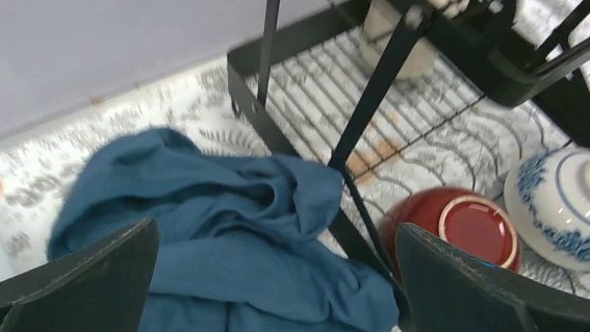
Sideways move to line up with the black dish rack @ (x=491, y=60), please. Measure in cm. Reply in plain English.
8.2 cm right or so.
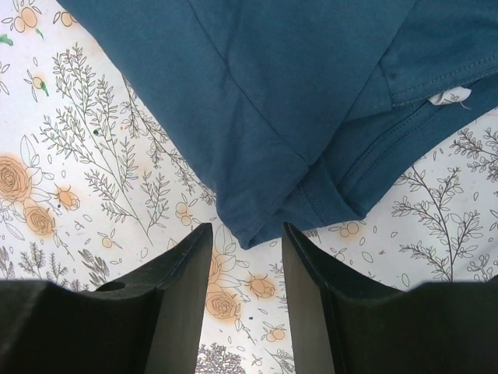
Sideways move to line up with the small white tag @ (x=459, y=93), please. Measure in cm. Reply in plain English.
11.6 cm right or so.
